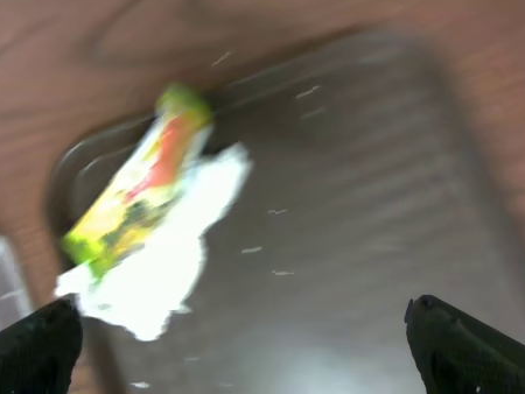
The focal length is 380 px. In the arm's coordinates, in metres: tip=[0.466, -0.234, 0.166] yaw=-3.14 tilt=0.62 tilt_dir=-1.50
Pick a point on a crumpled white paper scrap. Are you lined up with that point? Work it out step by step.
Crumpled white paper scrap: at (170, 254)
Going straight down, the gripper lands at: (249, 272)
Offset right in the picture ≈ -0.050 m
Offset up in the picture ≈ 0.011 m
Picture right, in the arm's axes = (cos(yaw), sin(yaw)) = (cos(-3.14), sin(-3.14)) = (-1.000, -0.002)
Picture up, in the arm's axes = (-sin(yaw), cos(yaw)) = (0.002, -1.000)
Move = offset right × picture right + offset up × picture up = -0.050 × (-1.000, -0.002) + 0.011 × (0.002, -1.000) = (0.050, -0.011) m
Target = tip + move = (0.466, -0.234) + (0.050, -0.011) = (0.516, -0.245) m
Distance to move = √(0.050² + (-0.011)²) = 0.051 m
Lined up (within 0.02 m)? 0.051 ≥ 0.02, so no
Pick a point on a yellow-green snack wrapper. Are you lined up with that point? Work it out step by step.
Yellow-green snack wrapper: at (144, 187)
Going straight down, the gripper lands at: (249, 272)
Offset right in the picture ≈ -0.072 m
Offset up in the picture ≈ 0.056 m
Picture right, in the arm's axes = (cos(yaw), sin(yaw)) = (cos(-3.14), sin(-3.14)) = (-1.000, -0.002)
Picture up, in the arm's axes = (-sin(yaw), cos(yaw)) = (0.002, -1.000)
Move = offset right × picture right + offset up × picture up = -0.072 × (-1.000, -0.002) + 0.056 × (0.002, -1.000) = (0.072, -0.056) m
Target = tip + move = (0.466, -0.234) + (0.072, -0.056) = (0.538, -0.290) m
Distance to move = √(0.072² + (-0.056)²) = 0.091 m
Lined up (within 0.02 m)? 0.091 ≥ 0.02, so no
